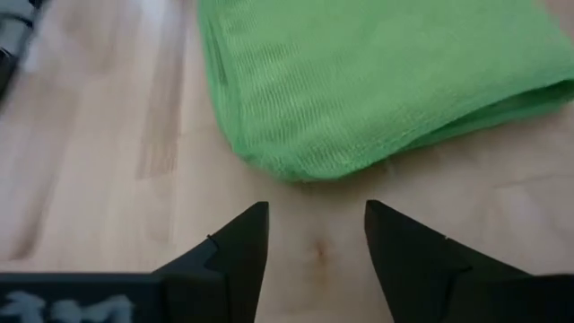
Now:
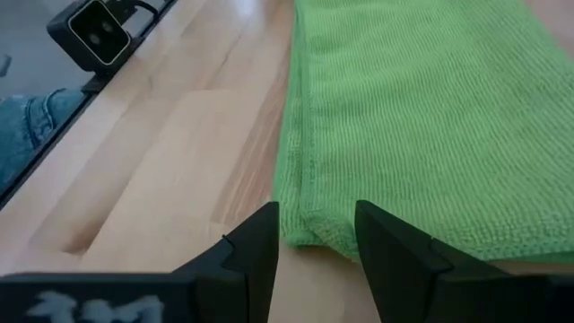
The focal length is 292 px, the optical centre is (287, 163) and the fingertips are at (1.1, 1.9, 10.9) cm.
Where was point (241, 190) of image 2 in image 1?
[156, 143]
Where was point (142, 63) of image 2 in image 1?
[34, 75]
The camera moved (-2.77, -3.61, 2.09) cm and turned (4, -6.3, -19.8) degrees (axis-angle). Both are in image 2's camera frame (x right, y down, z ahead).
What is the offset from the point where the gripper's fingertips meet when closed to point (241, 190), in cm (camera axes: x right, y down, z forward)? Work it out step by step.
Match in image 1: (156, 143)
Lens distortion: small
Corrected for the turn = (156, 143) rotated by (-4, 6.3, 19.8) degrees = (203, 128)
Parallax in y = 128 − 190 = -62 px
Pixels from centre = 128 − 163 = -35 px
Depth = (focal length × move down − pixels from centre × move ahead) / parallax = (292 × (-3.61) − (-35) × 2.09) / (-62) = (-1054.12 − (-73.15)) / (-62) = -980.97 / (-62) = 15.8 cm
Right of the camera = (x − centre x) × depth / focal length = (241 − 287) × 15.8 / 292 = -2.5 cm
Down from the camera = (y − centre y) × depth / focal length = (190 − 163) × 15.8 / 292 = 1.5 cm
From the fingertips = (right, down, depth) − fingertips = (-2.5, 1.5, 15.8) − (1.1, 1.9, 10.9) = (-3.6, -0.4, 4.9) cm
If I closed now, would that point be between the fingertips? no
